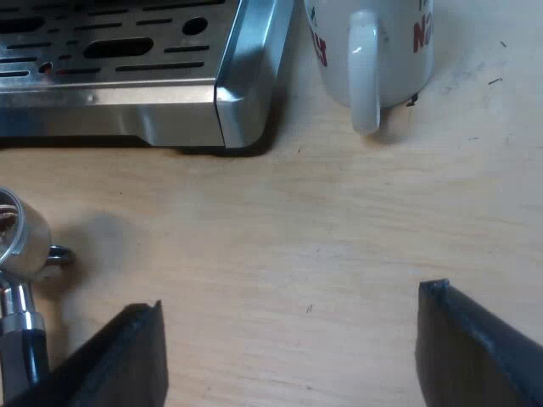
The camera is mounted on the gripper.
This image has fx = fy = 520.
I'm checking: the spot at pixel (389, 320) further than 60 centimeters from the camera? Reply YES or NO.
NO.
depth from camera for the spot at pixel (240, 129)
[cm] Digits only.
34.4
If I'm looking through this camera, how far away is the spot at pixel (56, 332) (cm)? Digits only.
32.9
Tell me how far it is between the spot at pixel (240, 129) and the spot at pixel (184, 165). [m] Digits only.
0.060
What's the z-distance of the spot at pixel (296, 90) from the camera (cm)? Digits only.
39.5
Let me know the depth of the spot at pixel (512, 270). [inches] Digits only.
11.3
